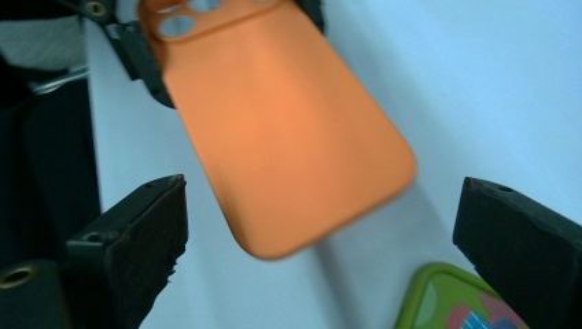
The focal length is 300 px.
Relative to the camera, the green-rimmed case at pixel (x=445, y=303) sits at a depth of 0.157 m.
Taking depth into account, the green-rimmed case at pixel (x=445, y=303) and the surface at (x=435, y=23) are 0.218 m apart.
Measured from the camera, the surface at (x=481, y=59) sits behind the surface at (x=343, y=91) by 0.097 m.
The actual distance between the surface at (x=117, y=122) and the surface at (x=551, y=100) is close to 0.324 m.
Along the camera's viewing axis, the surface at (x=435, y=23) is 0.251 m out.
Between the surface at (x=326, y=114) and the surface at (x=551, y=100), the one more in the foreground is the surface at (x=326, y=114).
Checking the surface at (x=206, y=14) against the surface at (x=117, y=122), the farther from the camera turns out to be the surface at (x=117, y=122).
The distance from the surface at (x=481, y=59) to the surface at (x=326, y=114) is 0.179 m.
